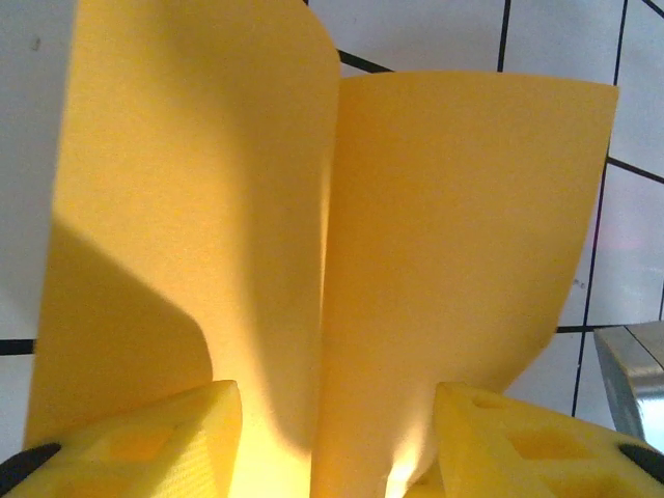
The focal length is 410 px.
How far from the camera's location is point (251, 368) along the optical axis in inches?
4.95

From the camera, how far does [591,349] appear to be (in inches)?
9.67

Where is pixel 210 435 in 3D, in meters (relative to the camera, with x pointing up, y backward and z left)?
(-0.032, -0.072, 0.021)

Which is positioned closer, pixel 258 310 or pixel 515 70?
pixel 258 310

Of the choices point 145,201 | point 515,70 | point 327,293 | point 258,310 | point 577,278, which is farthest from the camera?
point 577,278

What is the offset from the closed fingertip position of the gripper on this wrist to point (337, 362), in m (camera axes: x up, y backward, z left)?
(-0.006, -0.055, -0.001)

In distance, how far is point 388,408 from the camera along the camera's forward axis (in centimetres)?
15.1

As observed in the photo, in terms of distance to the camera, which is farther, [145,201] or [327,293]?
[327,293]

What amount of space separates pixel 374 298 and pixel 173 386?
0.236ft

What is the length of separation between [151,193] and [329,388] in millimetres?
91

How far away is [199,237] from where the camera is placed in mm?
112

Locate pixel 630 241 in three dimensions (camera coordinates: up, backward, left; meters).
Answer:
(0.007, -0.259, -0.191)

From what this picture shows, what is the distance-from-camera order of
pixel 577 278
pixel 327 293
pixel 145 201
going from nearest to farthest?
pixel 145 201 < pixel 327 293 < pixel 577 278

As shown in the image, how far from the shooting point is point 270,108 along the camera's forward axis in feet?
0.393

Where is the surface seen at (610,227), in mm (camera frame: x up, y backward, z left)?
(14, -246, -169)

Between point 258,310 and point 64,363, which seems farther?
point 258,310

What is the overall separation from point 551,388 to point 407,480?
11.7 centimetres

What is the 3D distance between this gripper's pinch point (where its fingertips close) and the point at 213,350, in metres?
0.043

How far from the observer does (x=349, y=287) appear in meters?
0.147

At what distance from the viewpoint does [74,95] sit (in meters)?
0.101

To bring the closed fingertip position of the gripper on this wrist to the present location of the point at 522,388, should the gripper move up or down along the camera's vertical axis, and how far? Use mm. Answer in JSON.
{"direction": "down", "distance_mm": 37}

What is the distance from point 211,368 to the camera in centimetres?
11.7

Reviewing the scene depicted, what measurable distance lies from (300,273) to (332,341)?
1.22 inches

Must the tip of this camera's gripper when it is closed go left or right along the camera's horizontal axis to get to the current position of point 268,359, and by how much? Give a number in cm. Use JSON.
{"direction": "left", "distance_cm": 2.1}

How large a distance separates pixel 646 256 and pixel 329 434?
253 mm

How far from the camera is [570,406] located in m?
0.239

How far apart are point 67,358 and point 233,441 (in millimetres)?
46
